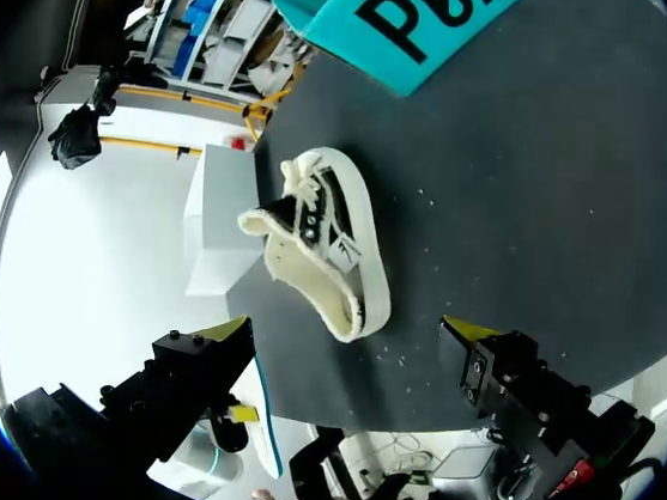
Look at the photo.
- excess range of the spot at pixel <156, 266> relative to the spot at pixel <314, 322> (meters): 0.93
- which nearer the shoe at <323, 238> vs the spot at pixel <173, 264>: shoe at <323, 238>
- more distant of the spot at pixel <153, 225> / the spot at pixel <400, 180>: spot at pixel <153, 225>
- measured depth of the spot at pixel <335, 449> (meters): 1.16
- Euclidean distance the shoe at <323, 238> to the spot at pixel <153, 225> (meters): 1.67
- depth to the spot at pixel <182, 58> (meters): 1.40
